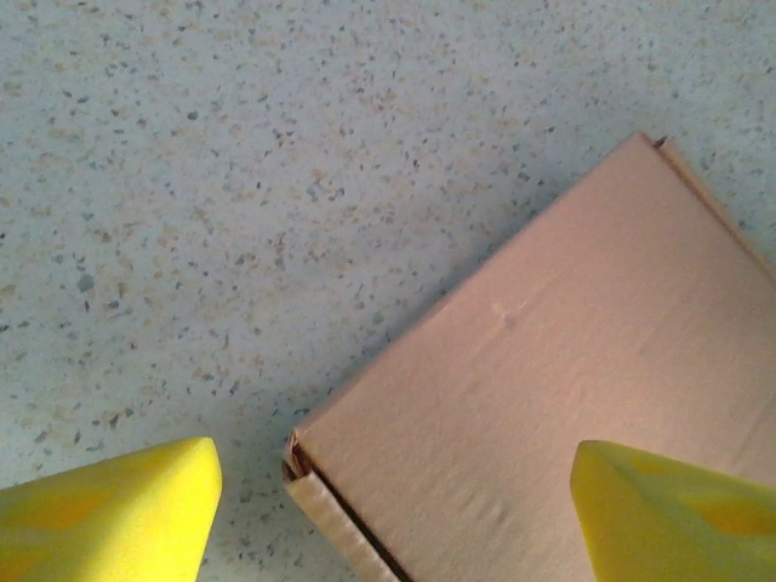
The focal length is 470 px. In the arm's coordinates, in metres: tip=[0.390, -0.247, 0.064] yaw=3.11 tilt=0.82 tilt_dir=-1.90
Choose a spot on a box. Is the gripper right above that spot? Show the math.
Box: pixel (558, 400)
Where the gripper would land: (379, 460)
Error right in the picture ≈ 0.046 m
Error up in the picture ≈ 0.013 m
Picture right, in the arm's axes = (cos(yaw), sin(yaw)) = (cos(3.11), sin(3.11)) = (-1.000, 0.032)
Picture up, in the arm's axes = (-sin(yaw), cos(yaw)) = (-0.032, -1.000)
Move = error right × picture right + error up × picture up = 0.046 × (-1.000, 0.032) + 0.013 × (-0.032, -1.000) = (-0.046, -0.012) m
Goal = tip + move = (0.390, -0.247) + (-0.046, -0.012) = (0.344, -0.259) m
Distance to move = √((-0.046)² + (-0.012)²) = 0.048 m
Lined up (within 0.02 m)? 0.048 ≥ 0.02, so no
